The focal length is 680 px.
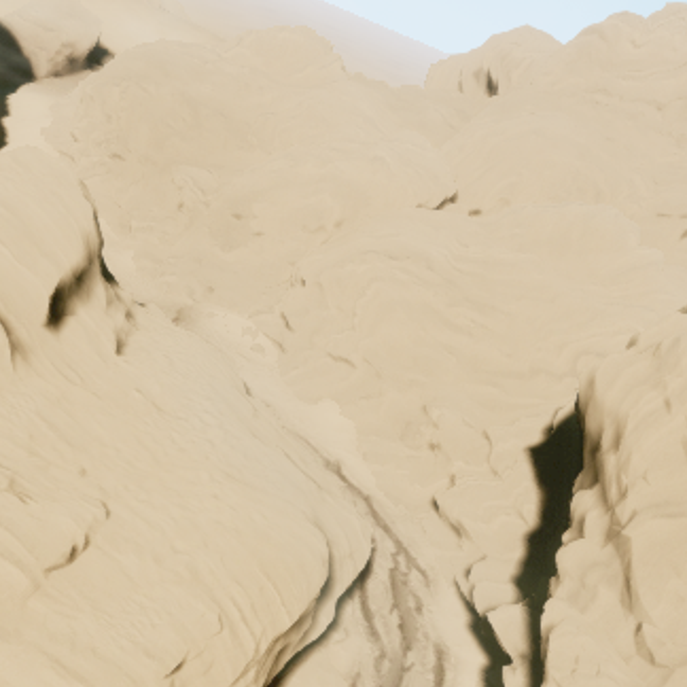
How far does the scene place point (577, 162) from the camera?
47.3 metres

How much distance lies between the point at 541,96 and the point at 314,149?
17.3 metres

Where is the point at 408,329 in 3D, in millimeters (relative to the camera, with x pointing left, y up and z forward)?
(-3457, 469, 38162)

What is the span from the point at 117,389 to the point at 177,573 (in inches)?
333

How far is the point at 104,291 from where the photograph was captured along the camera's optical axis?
27.0 m

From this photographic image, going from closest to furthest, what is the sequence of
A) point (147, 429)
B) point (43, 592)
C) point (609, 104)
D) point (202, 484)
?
point (43, 592) → point (202, 484) → point (147, 429) → point (609, 104)

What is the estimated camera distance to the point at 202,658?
53.9 feet

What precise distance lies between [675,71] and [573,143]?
9.73 metres

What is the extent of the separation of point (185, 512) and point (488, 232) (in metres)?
30.0

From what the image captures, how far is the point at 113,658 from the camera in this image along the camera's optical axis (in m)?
14.6

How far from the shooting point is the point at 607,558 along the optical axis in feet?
66.5

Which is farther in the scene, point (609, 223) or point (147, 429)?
point (609, 223)

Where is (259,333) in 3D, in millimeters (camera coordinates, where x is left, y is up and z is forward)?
(5596, 330, 45101)

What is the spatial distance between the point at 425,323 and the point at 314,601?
20124 millimetres

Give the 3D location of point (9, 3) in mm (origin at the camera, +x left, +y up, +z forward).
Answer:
(37518, 36953, 81841)

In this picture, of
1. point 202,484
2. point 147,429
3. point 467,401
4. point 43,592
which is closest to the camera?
point 43,592

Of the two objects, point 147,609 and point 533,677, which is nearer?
point 147,609

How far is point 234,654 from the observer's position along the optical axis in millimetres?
17387

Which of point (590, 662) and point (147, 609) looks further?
point (590, 662)

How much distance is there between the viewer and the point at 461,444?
1362 inches

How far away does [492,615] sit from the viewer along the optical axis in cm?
2409

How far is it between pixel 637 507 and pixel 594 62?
42.6 meters

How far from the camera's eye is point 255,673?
18417 mm
